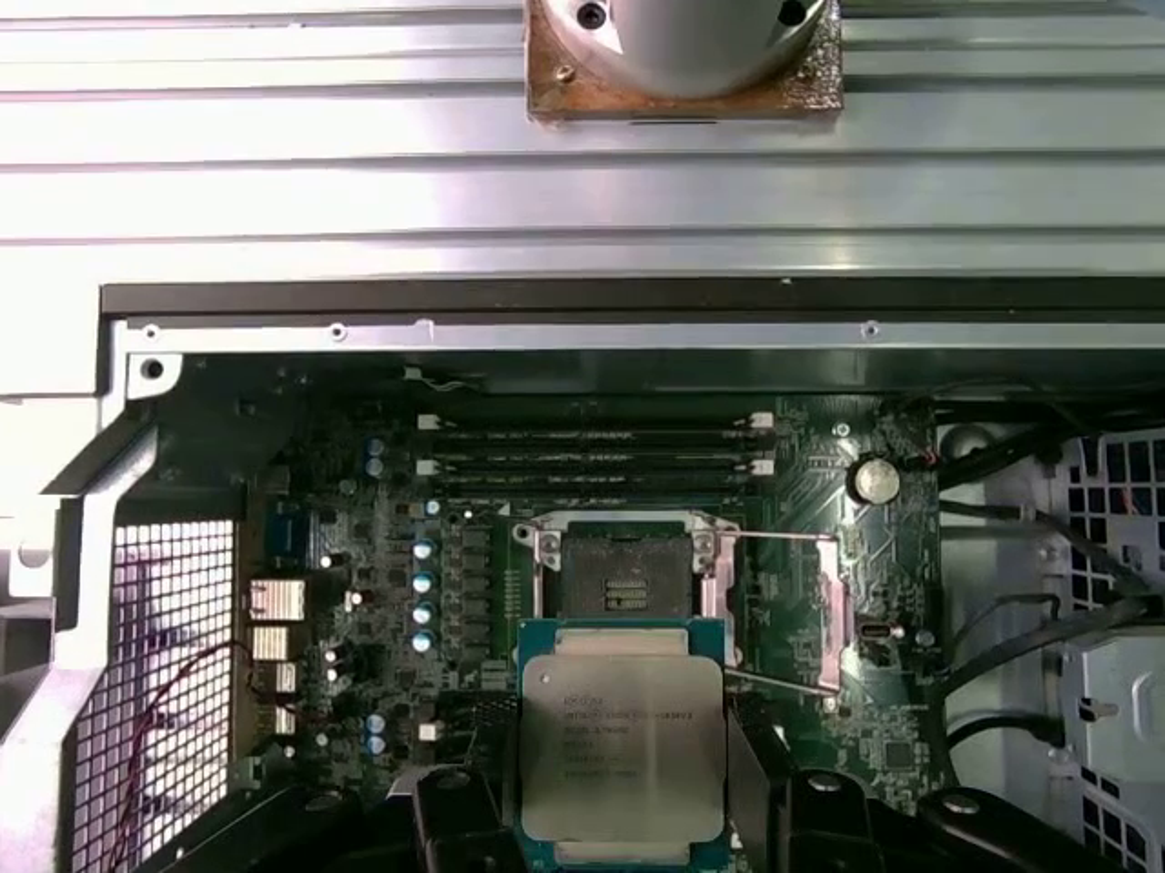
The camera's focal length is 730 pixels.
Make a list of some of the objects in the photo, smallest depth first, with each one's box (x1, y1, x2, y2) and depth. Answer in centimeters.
metal CPU socket: [521, 631, 726, 862], 15.0 cm
black cable: [102, 640, 255, 873], 23.4 cm
black cable: [925, 597, 1149, 786], 25.6 cm
black cable: [939, 500, 1152, 597], 29.2 cm
silver coin cell battery: [846, 457, 903, 506], 32.3 cm
metal CPU socket: [561, 537, 694, 618], 32.6 cm
black cable: [947, 713, 1065, 749], 32.7 cm
black cable: [883, 376, 1089, 431], 32.8 cm
green computer motherboard: [268, 391, 941, 809], 33.2 cm
black cable: [937, 406, 1165, 491], 33.6 cm
black cable: [934, 398, 1165, 435], 34.4 cm

